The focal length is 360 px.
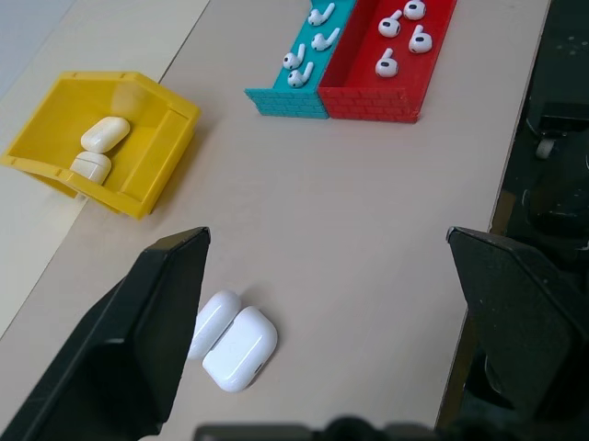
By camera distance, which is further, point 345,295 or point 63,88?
point 63,88

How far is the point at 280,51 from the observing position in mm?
365

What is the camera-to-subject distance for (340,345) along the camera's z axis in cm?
22.4

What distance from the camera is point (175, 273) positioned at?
0.244 ft

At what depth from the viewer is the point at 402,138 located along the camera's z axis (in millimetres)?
267

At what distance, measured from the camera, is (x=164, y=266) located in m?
0.071

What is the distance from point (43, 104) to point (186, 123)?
17.3 centimetres

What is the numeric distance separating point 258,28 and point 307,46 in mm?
89

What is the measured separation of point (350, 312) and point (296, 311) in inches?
1.46

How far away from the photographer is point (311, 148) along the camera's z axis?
298 mm

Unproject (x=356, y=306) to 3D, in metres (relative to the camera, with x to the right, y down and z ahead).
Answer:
(0.040, 0.055, 0.230)

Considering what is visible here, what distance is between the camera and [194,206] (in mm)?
326

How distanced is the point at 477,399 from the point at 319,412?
0.088 meters

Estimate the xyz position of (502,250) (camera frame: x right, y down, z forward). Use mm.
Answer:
(45, 6, 77)

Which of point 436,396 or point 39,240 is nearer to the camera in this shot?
point 436,396

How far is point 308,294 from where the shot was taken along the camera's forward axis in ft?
0.811

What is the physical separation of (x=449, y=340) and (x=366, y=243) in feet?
0.258

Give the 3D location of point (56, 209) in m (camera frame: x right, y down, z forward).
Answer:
(-0.274, -0.013, 0.412)

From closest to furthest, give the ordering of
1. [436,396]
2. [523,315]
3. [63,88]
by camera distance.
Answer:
[523,315] < [436,396] < [63,88]

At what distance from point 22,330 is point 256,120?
0.314 m

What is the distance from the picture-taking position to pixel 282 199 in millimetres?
289

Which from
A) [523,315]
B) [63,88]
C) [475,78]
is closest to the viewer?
[523,315]
